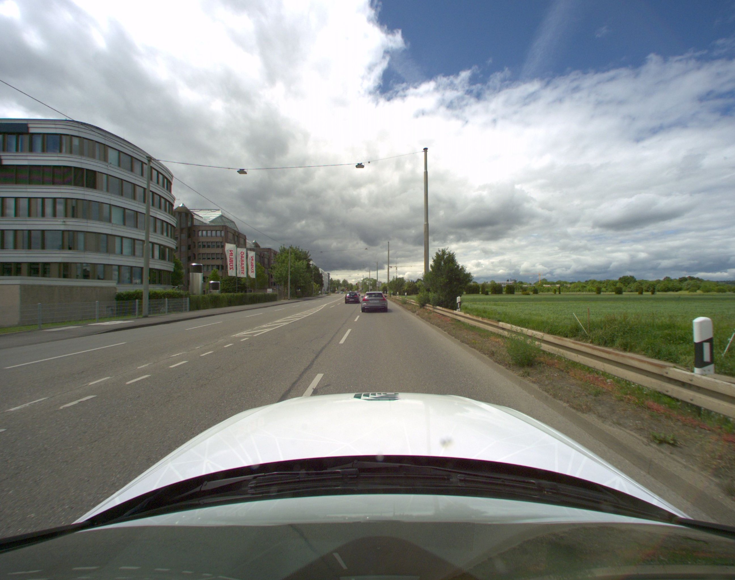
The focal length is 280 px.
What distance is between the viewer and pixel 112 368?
579cm

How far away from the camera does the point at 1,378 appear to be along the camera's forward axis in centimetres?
526

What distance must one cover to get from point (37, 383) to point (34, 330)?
35.1 feet

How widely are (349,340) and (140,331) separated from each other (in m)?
10.4

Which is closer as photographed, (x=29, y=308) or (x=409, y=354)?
(x=409, y=354)

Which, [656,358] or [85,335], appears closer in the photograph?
[656,358]

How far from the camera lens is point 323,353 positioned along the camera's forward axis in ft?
22.9

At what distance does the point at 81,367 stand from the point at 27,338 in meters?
7.82

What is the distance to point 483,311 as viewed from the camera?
83.6ft

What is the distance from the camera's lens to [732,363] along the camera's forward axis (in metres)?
7.54

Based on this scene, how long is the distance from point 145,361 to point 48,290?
725 inches

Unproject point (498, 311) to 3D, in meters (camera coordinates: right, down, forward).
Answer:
(11.12, 2.04, 24.27)

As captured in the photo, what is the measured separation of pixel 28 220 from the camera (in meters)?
29.4

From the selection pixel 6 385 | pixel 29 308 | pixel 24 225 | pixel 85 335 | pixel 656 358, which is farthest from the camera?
pixel 24 225

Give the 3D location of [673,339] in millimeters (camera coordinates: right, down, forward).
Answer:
(10946, 1832, 10019)

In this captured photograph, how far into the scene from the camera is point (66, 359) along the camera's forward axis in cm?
689

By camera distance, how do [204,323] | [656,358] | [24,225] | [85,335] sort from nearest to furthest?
[656,358]
[85,335]
[204,323]
[24,225]

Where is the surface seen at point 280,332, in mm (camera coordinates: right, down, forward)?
(-3498, 1655, 10401)

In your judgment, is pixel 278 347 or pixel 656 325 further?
pixel 656 325

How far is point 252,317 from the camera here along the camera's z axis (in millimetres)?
17389

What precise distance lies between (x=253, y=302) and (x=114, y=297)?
615 inches

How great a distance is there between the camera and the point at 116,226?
107ft

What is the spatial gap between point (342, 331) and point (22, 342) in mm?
10939
